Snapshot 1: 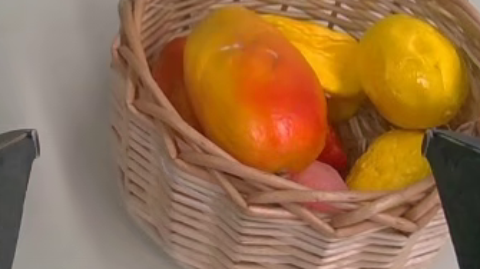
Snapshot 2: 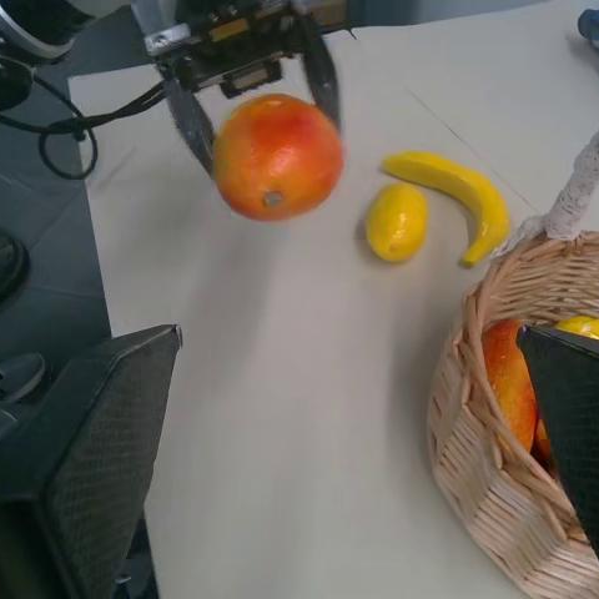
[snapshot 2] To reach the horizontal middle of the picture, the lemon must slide left.
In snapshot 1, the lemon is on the right.
